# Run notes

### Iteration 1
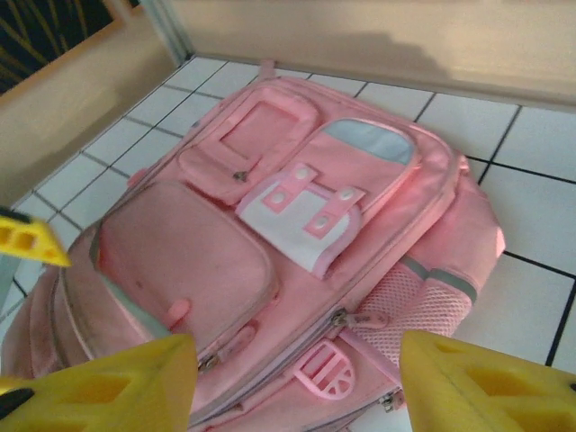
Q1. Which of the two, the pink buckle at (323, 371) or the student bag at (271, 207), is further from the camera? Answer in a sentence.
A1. I think the student bag.


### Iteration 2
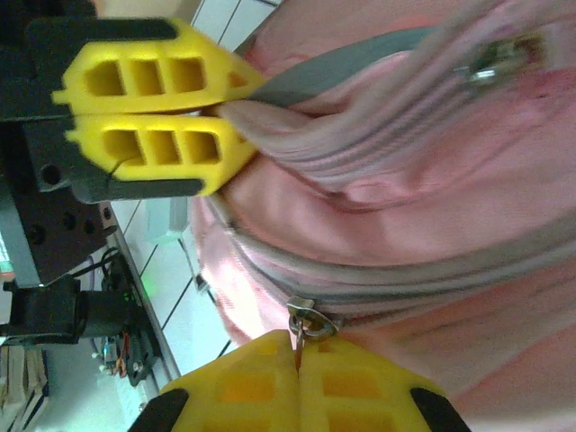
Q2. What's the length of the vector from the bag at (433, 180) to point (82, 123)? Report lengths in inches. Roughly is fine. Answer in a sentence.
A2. My estimate is 4 inches.

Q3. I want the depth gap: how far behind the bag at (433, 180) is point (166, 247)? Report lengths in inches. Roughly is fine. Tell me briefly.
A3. By about 15 inches.

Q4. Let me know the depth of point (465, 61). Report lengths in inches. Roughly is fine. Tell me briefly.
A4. Looks like 3 inches.


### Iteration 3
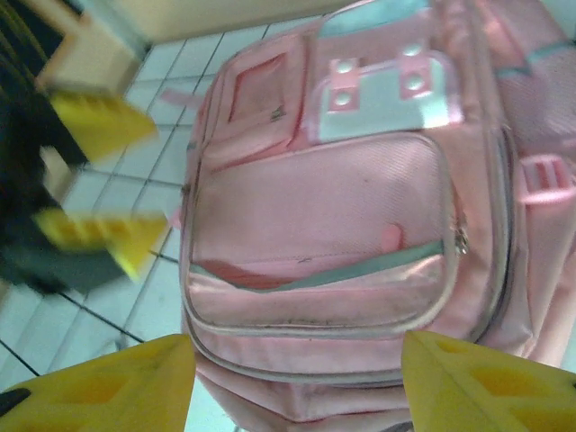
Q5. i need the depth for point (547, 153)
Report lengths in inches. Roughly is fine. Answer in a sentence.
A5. It's about 10 inches away.

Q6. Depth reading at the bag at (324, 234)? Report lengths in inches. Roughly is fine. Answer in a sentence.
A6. That's 10 inches.

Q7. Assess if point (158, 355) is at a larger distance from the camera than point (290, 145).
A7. no

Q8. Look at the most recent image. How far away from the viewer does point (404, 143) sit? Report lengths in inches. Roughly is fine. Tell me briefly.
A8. About 10 inches from the camera.


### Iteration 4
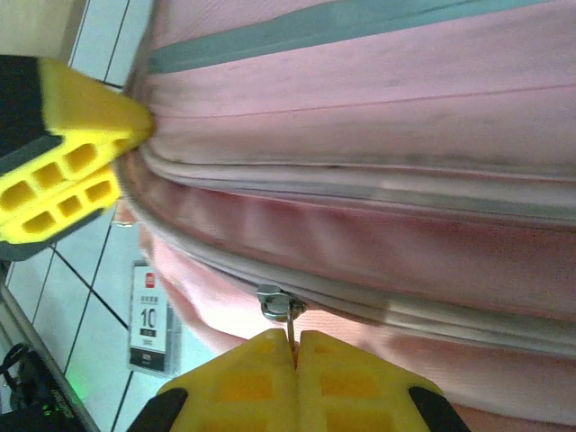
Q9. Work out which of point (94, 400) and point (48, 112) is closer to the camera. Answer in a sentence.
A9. Pretty sure it's point (48, 112).

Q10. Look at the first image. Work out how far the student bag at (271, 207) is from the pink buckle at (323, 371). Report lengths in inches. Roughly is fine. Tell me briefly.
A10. Close to 6 inches.


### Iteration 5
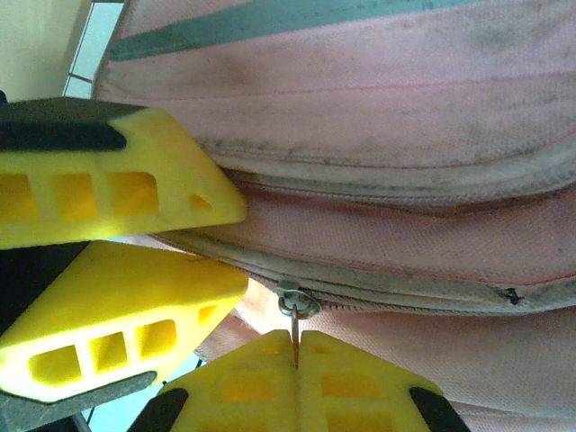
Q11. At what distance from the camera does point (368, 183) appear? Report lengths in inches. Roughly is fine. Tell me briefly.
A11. Looks like 4 inches.

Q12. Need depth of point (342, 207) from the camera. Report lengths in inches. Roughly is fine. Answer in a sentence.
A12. The depth is 4 inches.

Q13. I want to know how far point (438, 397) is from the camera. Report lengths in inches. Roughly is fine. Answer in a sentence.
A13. That's 2 inches.

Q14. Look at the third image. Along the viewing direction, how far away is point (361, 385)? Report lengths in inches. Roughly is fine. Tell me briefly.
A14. Around 9 inches.

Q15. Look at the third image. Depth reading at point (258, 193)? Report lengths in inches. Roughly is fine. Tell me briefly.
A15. About 12 inches.

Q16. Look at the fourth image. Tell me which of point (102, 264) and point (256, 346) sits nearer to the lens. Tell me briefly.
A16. Point (256, 346).

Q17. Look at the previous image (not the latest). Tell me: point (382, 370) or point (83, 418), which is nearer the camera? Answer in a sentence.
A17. It looks like point (382, 370) is nearer.

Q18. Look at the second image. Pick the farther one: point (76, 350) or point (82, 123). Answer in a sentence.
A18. I'd go with point (76, 350).

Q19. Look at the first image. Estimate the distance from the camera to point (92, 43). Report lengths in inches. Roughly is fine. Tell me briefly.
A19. Looks like 26 inches.

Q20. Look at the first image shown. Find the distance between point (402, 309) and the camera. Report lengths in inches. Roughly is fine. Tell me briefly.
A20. About 10 inches from the camera.

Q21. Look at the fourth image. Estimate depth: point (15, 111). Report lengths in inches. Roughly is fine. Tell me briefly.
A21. 4 inches.

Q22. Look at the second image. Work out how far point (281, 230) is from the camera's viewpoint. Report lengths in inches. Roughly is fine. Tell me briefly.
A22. Depth: 4 inches.

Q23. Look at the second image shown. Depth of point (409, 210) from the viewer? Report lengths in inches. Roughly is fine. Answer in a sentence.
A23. The depth is 4 inches.

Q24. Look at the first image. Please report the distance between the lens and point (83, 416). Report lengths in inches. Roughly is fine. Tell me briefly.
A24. Roughly 2 inches.

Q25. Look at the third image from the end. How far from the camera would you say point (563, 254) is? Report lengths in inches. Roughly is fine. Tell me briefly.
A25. 8 inches.

